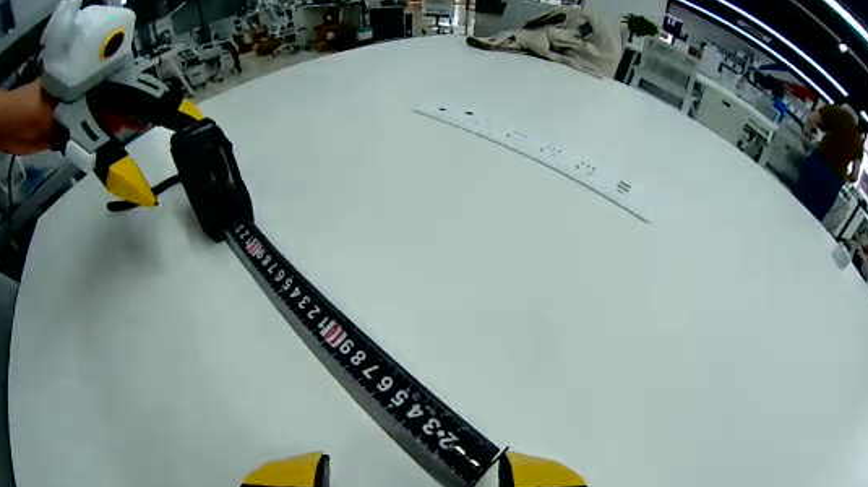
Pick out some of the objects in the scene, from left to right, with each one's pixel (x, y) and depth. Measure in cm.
beige cloth: [578, 39]; 67.8 cm
white power strip: [584, 171]; 30.3 cm

